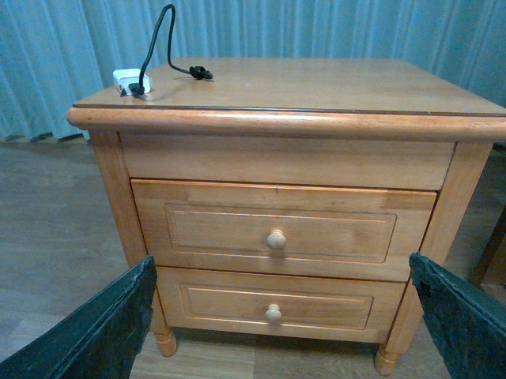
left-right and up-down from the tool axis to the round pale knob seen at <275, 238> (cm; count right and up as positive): (1.9, -18.1)
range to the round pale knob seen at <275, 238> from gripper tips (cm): 30.3
